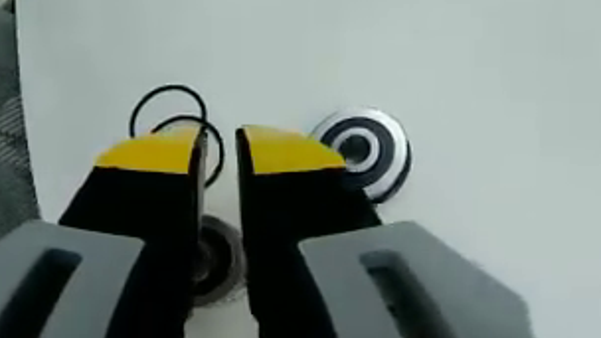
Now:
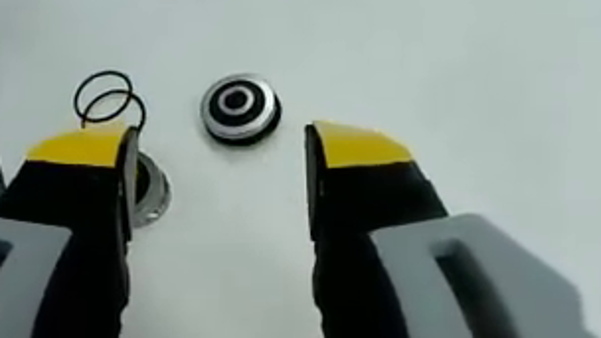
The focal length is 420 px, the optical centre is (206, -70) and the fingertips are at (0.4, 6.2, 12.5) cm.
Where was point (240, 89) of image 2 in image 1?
[359, 132]
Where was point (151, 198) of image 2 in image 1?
[233, 275]
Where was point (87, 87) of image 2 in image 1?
[148, 107]
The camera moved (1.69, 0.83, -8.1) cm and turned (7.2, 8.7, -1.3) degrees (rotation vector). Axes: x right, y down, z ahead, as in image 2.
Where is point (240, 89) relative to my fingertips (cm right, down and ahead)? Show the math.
Same point in image 1: (359, 132)
Lens distortion: too large to triangulate
Estimated depth: about 21.7 cm
Right of the camera: about 1.8 cm
Down from the camera: about 8.7 cm
Offset = (right, down, depth) - fingertips = (1.8, 8.7, 21.7) - (0.4, 6.2, 12.5) = (1.4, 2.5, 9.2) cm
Between the fingers? no
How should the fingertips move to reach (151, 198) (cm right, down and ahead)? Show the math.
Same point in image 1: (233, 275)
Lens distortion: too large to triangulate
Estimated depth: about 17.3 cm
Right of the camera: about -2.7 cm
Down from the camera: about 13.1 cm
Offset = (right, down, depth) - fingertips = (-2.7, 13.1, 17.3) - (0.4, 6.2, 12.5) = (-3.1, 6.9, 4.8) cm
Between the fingers? no
